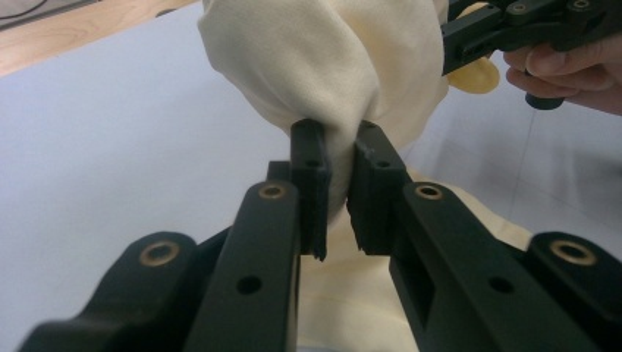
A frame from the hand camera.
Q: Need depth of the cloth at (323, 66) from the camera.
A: Estimated at 100 mm.
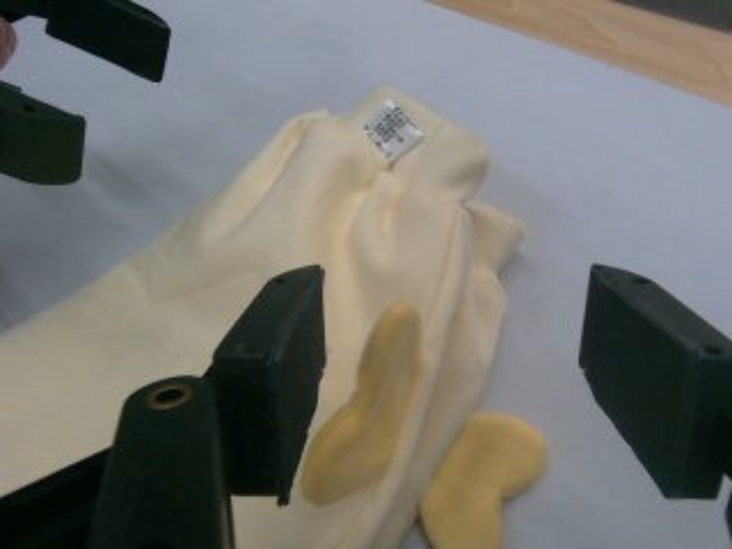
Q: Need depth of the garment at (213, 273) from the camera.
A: Estimated at 172 mm.
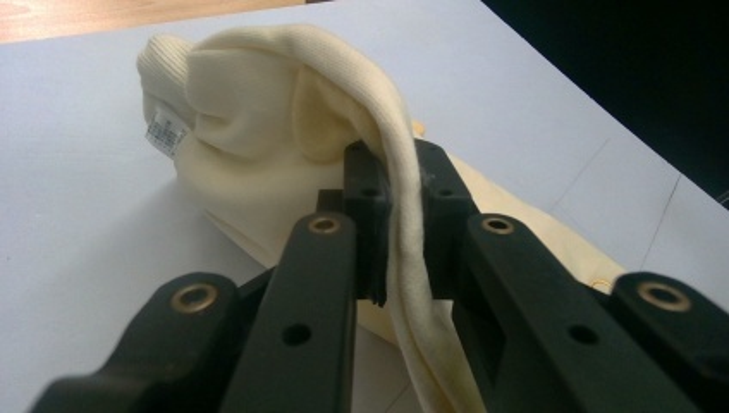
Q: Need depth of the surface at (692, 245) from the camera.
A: Estimated at 383 mm.
